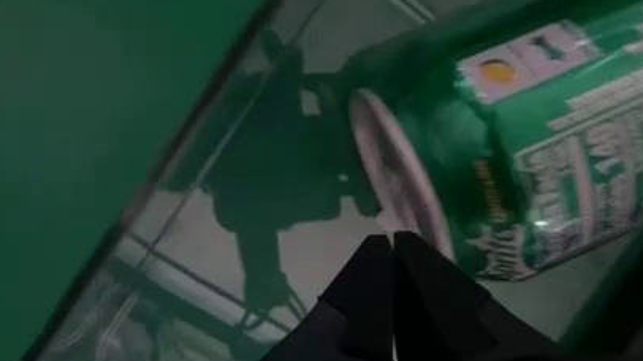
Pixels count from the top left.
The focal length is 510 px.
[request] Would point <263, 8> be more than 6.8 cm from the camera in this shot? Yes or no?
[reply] yes
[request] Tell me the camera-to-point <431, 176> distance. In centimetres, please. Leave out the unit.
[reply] 10.5
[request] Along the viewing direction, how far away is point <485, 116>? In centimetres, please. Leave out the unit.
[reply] 9.8
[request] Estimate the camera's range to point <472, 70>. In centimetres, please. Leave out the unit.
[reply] 10.1
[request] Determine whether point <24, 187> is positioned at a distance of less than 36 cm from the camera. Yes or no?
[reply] yes
